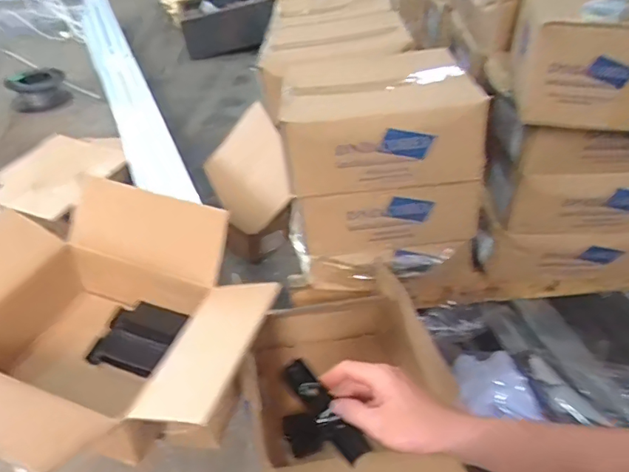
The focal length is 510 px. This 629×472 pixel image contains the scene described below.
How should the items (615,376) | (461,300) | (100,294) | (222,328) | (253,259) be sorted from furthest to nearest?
(253,259) → (461,300) → (100,294) → (615,376) → (222,328)

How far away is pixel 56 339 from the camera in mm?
925

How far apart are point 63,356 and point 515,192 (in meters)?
0.849

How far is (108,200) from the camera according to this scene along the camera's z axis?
2.958 feet

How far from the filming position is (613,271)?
1.082m

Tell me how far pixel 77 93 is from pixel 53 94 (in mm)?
90

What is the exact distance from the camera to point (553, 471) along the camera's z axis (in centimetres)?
44.1

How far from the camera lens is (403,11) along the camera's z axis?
4.770ft

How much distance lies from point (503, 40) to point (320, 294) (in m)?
0.607

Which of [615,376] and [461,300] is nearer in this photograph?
[615,376]

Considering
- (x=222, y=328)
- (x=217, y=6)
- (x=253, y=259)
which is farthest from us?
(x=217, y=6)

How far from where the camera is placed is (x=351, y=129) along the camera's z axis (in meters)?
0.750

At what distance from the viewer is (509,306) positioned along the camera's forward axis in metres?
1.050

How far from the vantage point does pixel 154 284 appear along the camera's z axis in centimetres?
93.2

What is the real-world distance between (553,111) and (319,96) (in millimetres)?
354

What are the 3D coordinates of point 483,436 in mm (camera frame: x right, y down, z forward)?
(152, 180, 459)

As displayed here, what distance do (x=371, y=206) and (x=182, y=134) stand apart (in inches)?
48.04

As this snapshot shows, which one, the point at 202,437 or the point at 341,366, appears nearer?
the point at 341,366

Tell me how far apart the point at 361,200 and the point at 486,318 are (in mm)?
392

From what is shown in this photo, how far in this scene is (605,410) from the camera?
85.6 cm

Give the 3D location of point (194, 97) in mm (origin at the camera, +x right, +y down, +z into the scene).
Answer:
(-457, -525, 1898)

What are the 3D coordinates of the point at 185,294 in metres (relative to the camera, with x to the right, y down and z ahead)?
(-0.238, 0.107, 0.920)

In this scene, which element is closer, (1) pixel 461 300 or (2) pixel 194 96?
(1) pixel 461 300
